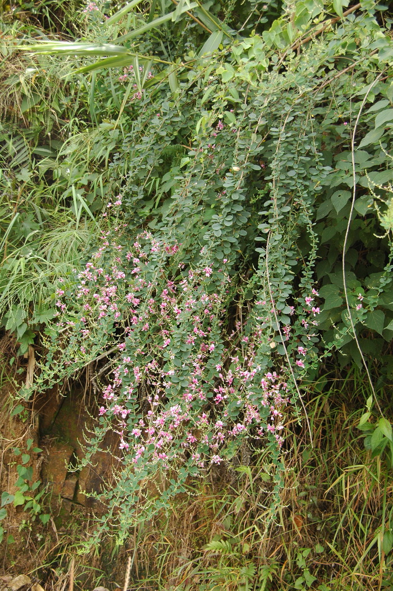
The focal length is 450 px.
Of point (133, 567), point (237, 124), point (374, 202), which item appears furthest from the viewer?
point (133, 567)

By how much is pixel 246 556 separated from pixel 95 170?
2002 mm

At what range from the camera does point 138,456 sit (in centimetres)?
149

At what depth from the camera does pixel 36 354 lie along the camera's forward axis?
229 centimetres

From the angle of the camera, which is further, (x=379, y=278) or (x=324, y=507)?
(x=324, y=507)

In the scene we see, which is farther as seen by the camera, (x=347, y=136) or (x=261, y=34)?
(x=261, y=34)

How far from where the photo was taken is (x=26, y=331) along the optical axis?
219 cm

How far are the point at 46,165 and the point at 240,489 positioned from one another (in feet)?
6.64

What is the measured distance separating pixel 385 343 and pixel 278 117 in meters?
0.98

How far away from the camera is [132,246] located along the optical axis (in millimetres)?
2023

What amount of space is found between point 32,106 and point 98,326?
165cm

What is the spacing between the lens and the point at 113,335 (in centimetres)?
188

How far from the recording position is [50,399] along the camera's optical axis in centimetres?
236

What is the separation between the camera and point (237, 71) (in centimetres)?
173

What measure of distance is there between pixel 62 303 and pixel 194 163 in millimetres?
819

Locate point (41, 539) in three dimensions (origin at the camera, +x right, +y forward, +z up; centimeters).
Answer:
(-77, 225, -121)

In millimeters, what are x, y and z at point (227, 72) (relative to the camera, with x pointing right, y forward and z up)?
(115, 1669, 820)

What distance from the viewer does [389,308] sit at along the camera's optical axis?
1450mm

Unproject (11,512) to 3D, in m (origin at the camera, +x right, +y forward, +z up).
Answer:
(-0.91, 2.23, -1.07)

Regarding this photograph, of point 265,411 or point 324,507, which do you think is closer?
point 265,411

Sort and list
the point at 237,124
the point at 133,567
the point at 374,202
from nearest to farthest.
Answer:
the point at 374,202, the point at 237,124, the point at 133,567

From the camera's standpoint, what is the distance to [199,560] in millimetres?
1916

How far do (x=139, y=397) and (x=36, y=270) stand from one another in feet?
2.70
